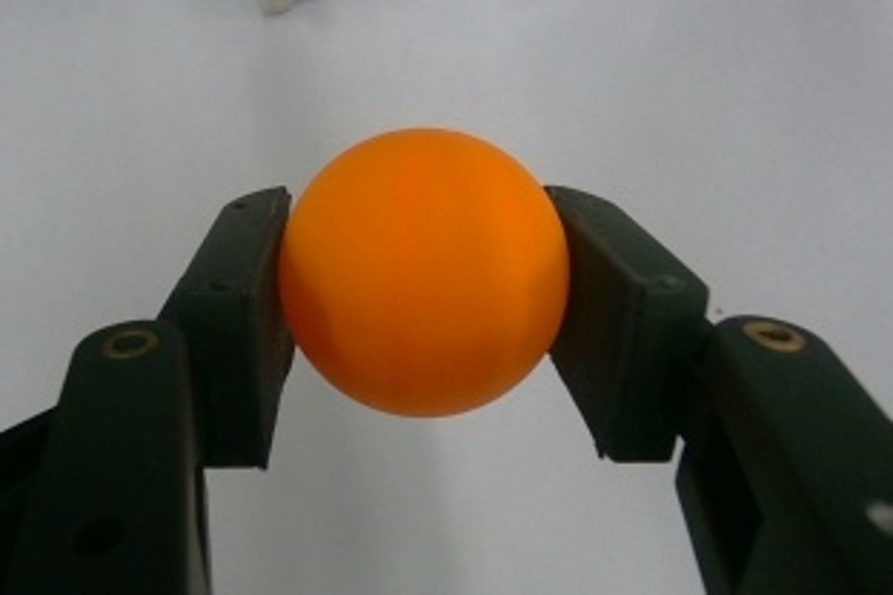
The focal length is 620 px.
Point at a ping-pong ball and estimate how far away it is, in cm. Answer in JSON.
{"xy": [425, 258], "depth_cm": 8.4}
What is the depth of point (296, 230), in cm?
9.3
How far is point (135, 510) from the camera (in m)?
0.052
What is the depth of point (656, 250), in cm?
8.5
